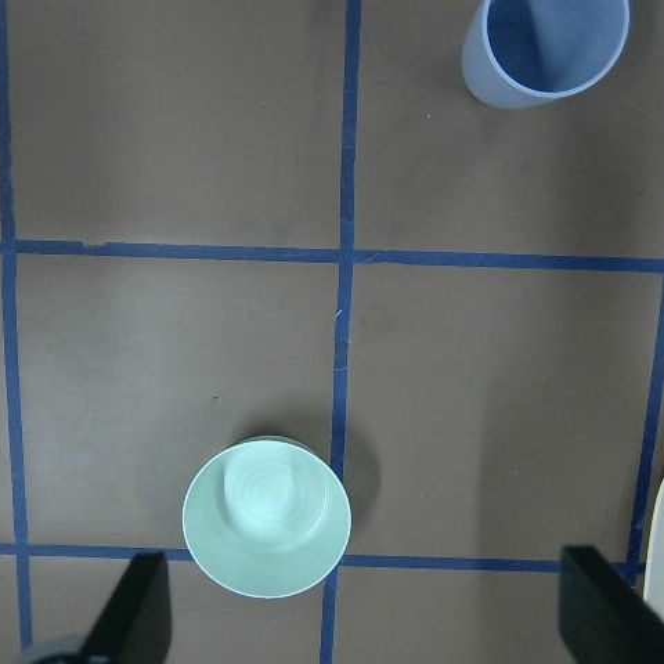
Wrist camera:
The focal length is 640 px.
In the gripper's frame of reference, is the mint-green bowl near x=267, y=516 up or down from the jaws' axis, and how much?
0.117 metres down
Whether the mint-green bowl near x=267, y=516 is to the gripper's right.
No
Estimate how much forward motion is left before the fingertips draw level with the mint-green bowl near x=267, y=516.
0.323 metres
